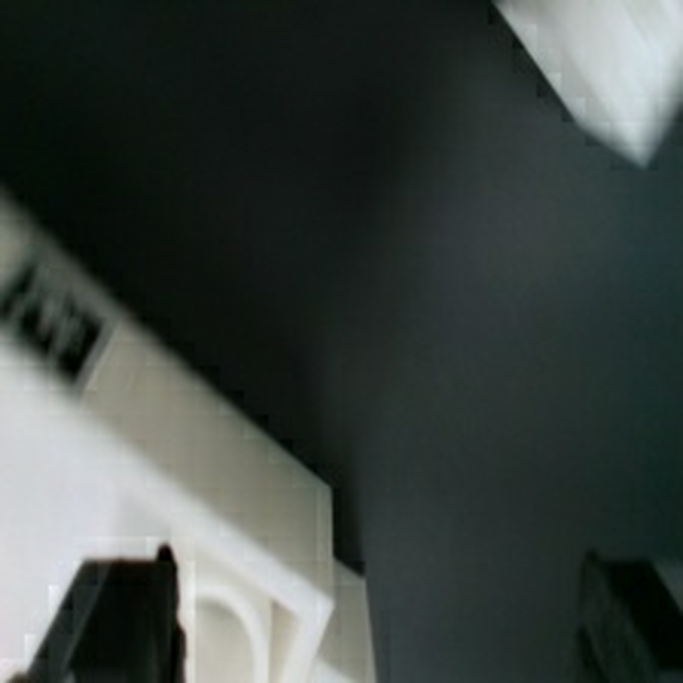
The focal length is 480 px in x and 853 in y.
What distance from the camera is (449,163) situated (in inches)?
5.44

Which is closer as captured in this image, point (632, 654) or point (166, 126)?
point (632, 654)

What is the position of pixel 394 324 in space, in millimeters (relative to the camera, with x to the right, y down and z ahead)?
(15, -2, 148)

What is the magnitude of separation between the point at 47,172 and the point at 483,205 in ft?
0.398

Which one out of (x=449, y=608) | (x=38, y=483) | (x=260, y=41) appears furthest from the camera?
(x=449, y=608)

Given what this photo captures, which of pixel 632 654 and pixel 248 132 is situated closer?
pixel 632 654

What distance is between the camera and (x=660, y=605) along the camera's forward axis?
7.4cm

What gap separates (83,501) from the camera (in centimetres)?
15.3

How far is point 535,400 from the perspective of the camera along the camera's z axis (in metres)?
0.158

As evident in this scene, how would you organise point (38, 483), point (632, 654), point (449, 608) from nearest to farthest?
point (632, 654) < point (38, 483) < point (449, 608)

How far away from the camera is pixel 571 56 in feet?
0.345

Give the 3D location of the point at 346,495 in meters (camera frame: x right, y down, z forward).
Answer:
(0.000, 0.030, 0.160)

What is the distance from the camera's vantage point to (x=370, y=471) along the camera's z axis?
0.159 m

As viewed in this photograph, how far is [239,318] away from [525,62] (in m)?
0.091

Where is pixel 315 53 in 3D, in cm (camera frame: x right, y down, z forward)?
(-0.8, -4.2, 12.9)

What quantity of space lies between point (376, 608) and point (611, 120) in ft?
0.374

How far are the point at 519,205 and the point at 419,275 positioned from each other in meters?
0.032

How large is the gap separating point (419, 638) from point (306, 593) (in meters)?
0.063

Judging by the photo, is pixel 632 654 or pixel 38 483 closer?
pixel 632 654

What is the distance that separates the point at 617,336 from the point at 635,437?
2.4cm

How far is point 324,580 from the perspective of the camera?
135 millimetres

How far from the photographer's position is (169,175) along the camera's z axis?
5.22 inches

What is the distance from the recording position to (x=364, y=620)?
15.7 centimetres
